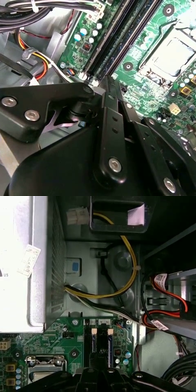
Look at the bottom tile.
Camera distance of the CPU socket located at (48, 368) (centimetres)? Just the number. -> 20.8
Would the spot at pixel (20, 348) be farther from the viewpoint than the spot at pixel (136, 290)? (yes/no) -> No
Could you estimate how far the spot at pixel (58, 295) is from the camera (centimetres)? Just the number. -> 14.2
Measure the straight-line distance from the CPU socket located at (48, 368) to the spot at pixel (83, 260). Report lengths in centimetres. Just the number. -> 15.6
Give me the range from the camera to the spot at pixel (83, 260). Report lengths in centimetres. Just the number. -> 23.4
